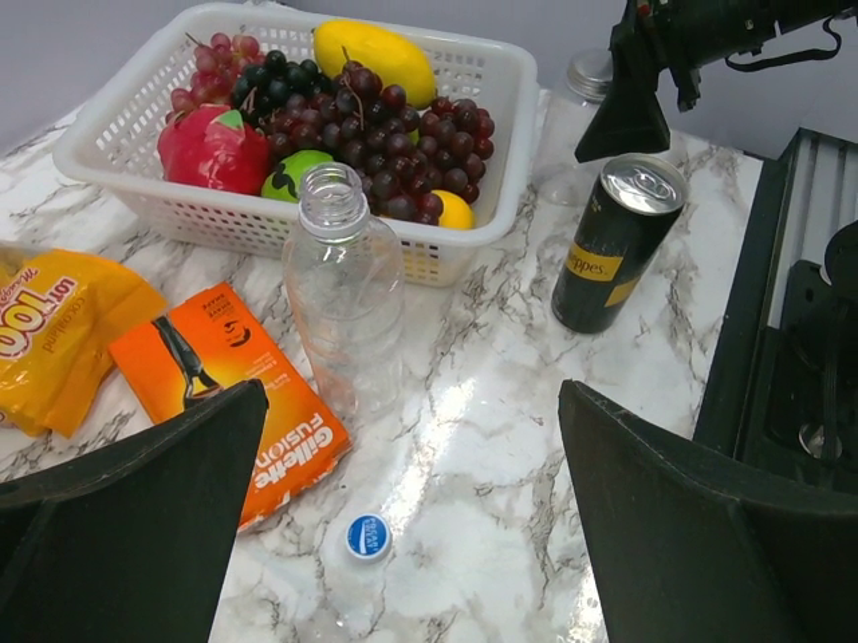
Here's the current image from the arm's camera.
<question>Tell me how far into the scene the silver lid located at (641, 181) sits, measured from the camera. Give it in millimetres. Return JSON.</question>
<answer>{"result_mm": 331}</answer>
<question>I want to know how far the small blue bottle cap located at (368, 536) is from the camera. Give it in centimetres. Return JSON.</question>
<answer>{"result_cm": 33.0}</answer>
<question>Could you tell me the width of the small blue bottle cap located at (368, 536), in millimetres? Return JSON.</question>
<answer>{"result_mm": 28}</answer>
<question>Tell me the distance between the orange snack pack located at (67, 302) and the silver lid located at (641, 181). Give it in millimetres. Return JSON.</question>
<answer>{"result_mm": 394}</answer>
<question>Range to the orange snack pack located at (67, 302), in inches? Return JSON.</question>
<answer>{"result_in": 14.2}</answer>
